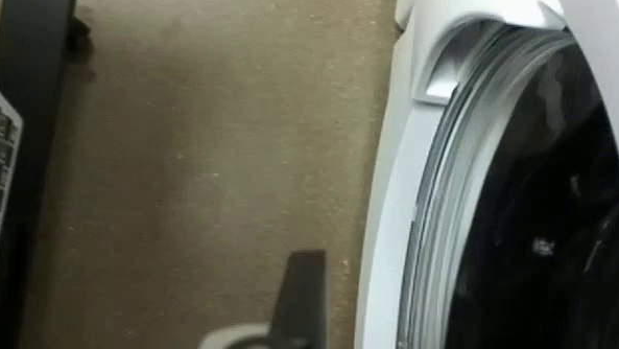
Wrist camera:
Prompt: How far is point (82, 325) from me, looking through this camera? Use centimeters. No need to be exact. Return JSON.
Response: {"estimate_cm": 97}

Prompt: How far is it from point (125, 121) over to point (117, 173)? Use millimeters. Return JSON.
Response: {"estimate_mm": 66}

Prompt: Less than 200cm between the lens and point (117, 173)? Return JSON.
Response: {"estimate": true}

